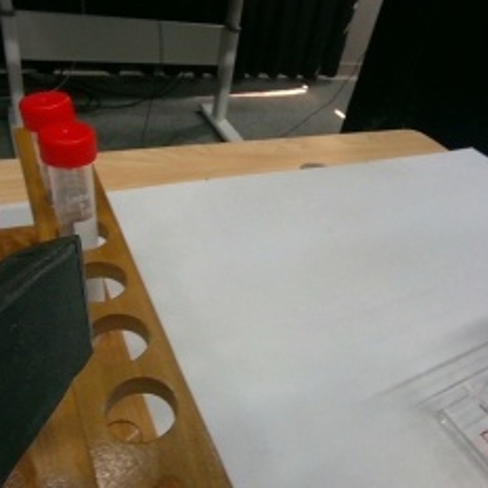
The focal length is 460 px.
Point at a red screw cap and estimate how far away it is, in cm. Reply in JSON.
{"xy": [45, 105], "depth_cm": 18.8}
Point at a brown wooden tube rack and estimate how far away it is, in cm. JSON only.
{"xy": [105, 445], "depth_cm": 13.3}
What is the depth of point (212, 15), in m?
2.06
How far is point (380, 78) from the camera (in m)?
1.49
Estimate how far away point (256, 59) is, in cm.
235.7
